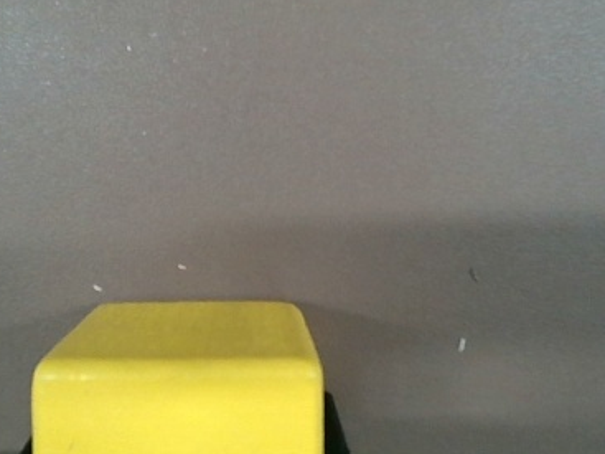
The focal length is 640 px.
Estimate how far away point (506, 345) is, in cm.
15.4
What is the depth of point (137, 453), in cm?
10.5
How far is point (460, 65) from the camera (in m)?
0.150
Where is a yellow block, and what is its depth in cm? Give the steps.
Position in the image: (178, 413)
Edge pixels: (33, 444), (322, 444)
Span in pixels = 322 - 33 = 289 px
Actual span ≈ 4.8 cm
Distance = focal length × actual span / span in pixels = 640 × 4.8 / 289 = 10.6 cm
